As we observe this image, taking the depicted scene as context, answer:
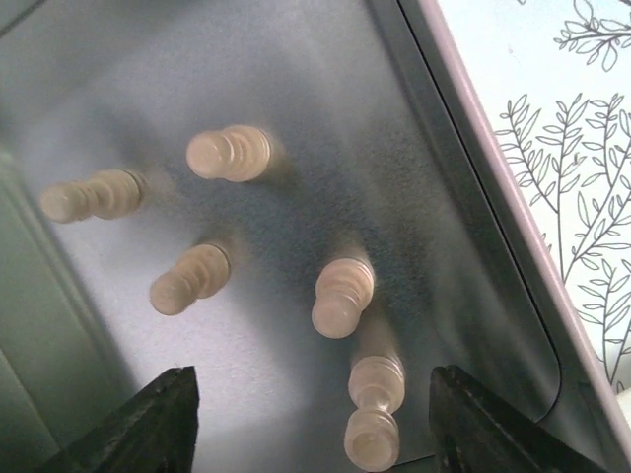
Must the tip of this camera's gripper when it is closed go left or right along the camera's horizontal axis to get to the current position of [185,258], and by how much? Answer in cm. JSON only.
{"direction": "left", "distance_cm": 3.8}

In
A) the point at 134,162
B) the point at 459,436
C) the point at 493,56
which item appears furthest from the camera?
the point at 134,162

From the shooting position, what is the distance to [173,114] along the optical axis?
128mm

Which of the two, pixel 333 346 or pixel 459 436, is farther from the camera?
pixel 333 346

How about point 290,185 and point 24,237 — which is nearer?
point 290,185

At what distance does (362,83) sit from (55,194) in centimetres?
8.5

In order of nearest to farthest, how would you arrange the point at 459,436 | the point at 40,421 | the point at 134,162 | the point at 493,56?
the point at 459,436, the point at 493,56, the point at 134,162, the point at 40,421

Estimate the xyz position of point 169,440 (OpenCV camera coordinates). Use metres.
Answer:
(-0.027, 0.038, 0.077)

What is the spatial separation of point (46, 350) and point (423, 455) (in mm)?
139

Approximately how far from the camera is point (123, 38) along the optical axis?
0.126 meters

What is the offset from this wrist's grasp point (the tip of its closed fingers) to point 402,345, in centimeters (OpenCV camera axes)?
(2.7, -0.1, 3.4)

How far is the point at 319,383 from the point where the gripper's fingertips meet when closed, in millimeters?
45

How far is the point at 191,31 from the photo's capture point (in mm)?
121

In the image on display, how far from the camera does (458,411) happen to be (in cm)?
7.7

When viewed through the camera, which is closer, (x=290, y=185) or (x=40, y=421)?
(x=290, y=185)

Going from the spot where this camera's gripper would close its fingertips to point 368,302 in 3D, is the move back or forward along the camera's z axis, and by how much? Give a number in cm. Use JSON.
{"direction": "forward", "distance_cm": 2.6}

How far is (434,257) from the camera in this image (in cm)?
12.1

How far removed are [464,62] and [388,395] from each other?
0.091 metres

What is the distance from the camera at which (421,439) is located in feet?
0.449

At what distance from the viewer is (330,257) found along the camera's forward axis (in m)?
0.127

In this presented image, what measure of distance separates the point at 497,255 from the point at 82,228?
13.1 cm

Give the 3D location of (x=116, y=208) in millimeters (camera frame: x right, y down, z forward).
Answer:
(-58, -8, 123)

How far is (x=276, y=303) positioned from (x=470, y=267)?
5.9 centimetres

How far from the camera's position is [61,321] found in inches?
5.95

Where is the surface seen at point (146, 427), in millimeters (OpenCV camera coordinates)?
(-27, 31, 68)

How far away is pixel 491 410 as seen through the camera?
6.9cm

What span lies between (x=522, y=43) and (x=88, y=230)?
0.141 meters
